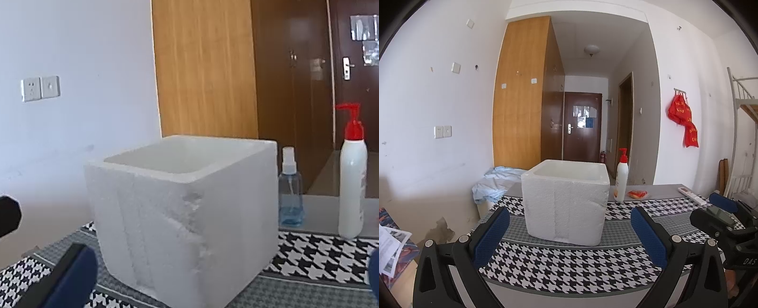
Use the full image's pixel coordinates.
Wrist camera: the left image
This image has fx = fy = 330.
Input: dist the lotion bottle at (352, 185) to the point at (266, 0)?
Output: My estimate is 1512 millimeters.
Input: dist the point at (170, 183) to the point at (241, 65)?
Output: My estimate is 1353 millimeters.
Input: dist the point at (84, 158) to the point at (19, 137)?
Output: My estimate is 347 millimeters.
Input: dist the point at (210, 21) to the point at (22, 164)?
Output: My estimate is 1104 millimeters.
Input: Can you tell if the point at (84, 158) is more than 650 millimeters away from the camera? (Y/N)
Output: Y
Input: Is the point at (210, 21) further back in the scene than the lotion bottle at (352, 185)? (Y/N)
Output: Y
